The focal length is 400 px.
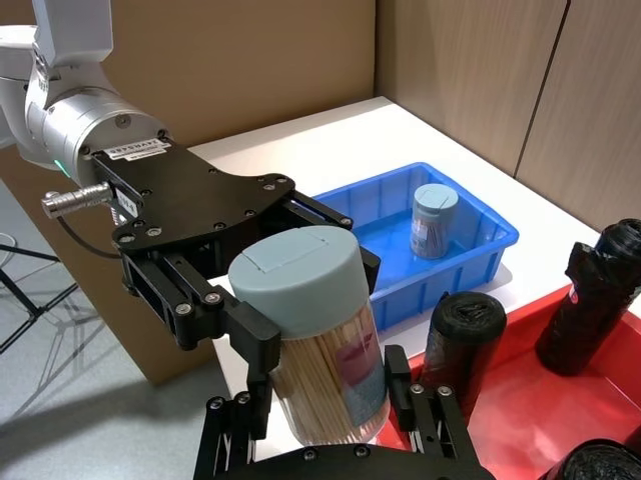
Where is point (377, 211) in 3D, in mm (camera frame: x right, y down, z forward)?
(79, -40, 539)

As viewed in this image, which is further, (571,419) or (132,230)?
(571,419)

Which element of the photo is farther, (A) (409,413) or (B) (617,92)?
(B) (617,92)

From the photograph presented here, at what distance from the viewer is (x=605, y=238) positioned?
291mm

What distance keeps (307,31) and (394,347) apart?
28.16 inches

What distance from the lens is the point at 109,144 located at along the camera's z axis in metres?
0.211

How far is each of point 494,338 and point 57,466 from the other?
1140 mm

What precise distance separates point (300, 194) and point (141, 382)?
1082 millimetres

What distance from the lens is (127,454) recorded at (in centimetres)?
94.8

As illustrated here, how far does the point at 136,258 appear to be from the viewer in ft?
0.490

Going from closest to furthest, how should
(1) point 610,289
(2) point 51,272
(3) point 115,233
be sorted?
(3) point 115,233, (1) point 610,289, (2) point 51,272

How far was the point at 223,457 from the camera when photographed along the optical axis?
125mm

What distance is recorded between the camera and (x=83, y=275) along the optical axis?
768 millimetres

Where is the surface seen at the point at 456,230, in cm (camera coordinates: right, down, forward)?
(17.4, -1.3, 49.9)

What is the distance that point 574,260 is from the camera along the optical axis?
30.7 cm

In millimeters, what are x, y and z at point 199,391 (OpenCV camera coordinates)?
(-315, 400, 1039)

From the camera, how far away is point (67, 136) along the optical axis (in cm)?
20.8

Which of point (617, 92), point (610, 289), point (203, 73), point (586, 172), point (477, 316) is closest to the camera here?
point (477, 316)

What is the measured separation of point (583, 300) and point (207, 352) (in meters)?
0.958

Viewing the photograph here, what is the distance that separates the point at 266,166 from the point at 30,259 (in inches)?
52.59

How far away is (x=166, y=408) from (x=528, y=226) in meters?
0.951

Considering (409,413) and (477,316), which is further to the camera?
(477,316)

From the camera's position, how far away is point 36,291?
1.384 meters
